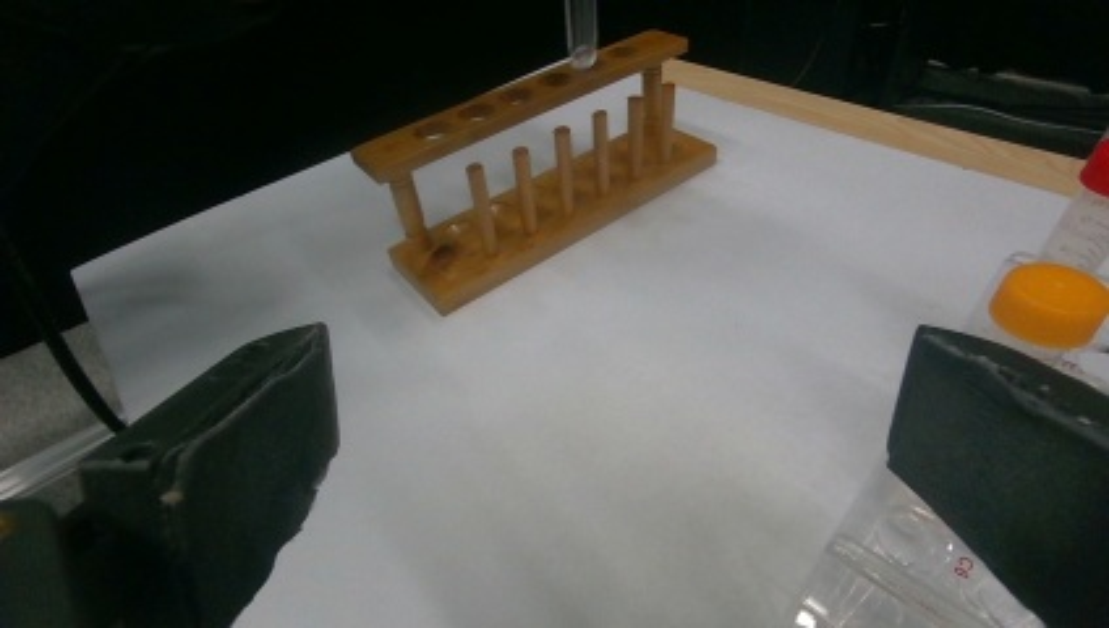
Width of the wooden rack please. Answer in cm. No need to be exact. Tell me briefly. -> It's about 10 centimeters across.
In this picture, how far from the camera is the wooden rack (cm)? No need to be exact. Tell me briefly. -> About 35 centimeters.
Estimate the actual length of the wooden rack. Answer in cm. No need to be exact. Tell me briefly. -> I'd guess 19 centimeters.
